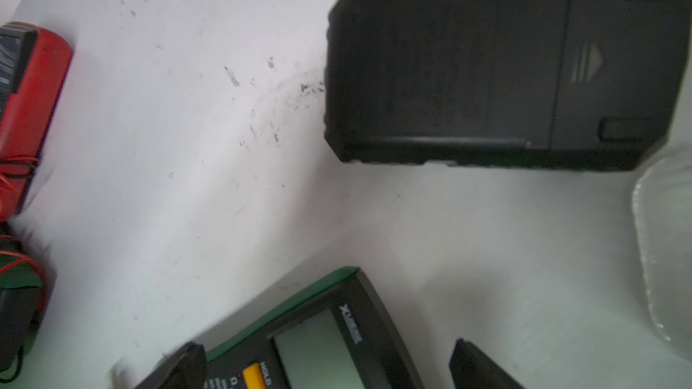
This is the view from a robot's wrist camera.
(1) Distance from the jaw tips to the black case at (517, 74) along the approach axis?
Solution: Estimated 37 mm.
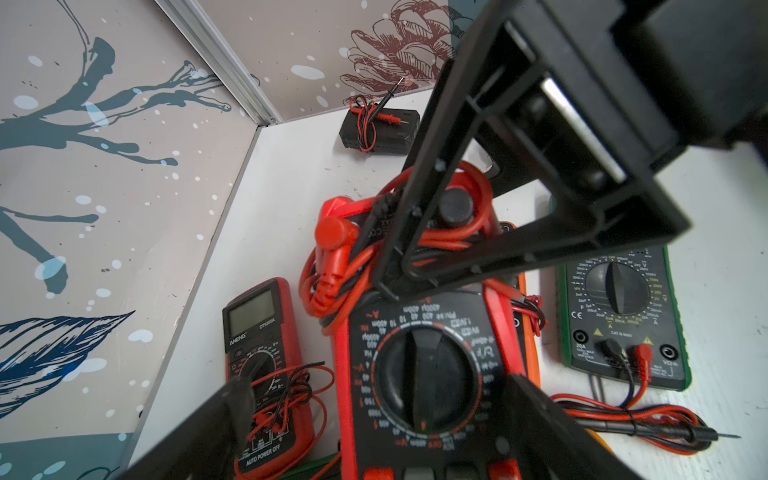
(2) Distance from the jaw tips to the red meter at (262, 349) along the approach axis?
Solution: Estimated 156 mm.
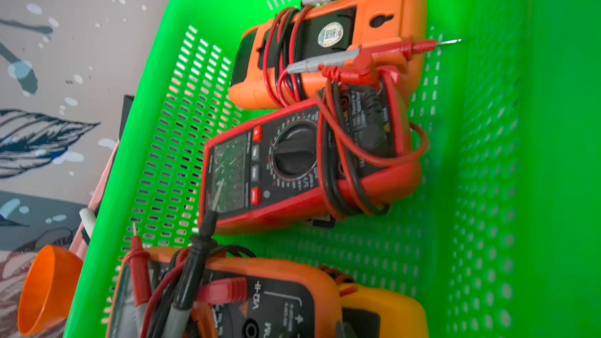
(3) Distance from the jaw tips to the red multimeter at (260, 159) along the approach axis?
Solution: Estimated 100 mm.
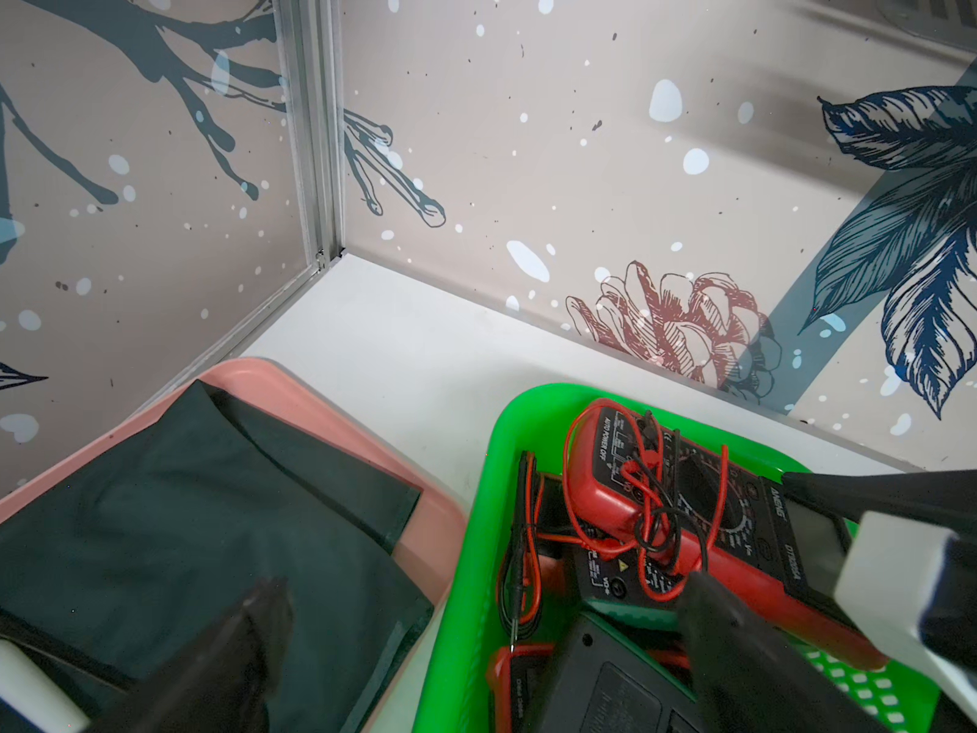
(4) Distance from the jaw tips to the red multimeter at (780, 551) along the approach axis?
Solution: Estimated 100 mm.
